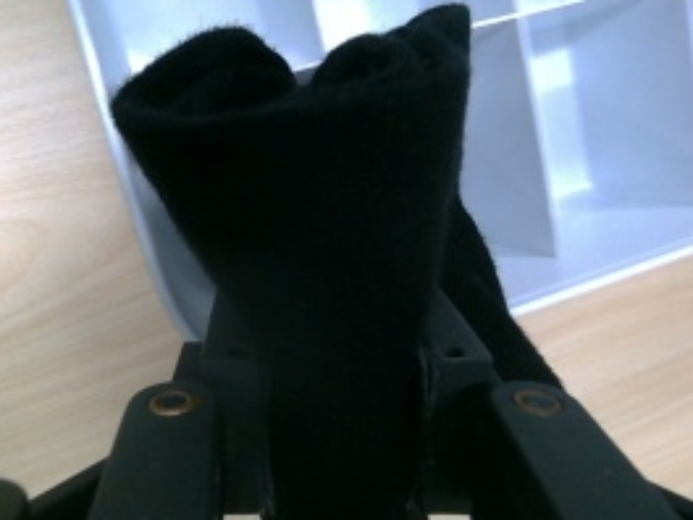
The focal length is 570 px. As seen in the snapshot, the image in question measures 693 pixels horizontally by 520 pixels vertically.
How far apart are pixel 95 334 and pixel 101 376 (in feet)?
0.053

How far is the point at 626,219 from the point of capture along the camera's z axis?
0.714 feet

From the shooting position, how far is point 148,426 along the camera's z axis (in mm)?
65

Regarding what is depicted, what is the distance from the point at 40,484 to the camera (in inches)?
7.74

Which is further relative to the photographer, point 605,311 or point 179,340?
point 605,311

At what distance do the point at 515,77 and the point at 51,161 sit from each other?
0.509 feet

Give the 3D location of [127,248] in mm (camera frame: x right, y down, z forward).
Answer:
(-80, -4, 198)

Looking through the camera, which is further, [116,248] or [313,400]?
[116,248]

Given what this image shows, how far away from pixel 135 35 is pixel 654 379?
0.279m

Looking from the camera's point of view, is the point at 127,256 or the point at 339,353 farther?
the point at 127,256

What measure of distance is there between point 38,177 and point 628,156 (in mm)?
223

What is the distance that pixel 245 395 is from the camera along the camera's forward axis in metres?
0.076

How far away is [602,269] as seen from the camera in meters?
0.180

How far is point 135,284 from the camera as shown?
0.201 metres

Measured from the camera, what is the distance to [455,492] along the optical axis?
8.3 centimetres

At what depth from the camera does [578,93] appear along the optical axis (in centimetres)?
25.2

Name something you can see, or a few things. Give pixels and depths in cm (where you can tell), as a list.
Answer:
- rolled black fabric sock [308,208]
- divided tray [631,119]: 23.4 cm

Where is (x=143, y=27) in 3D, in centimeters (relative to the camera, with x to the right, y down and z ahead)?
(-7.0, -8.0, 18.9)
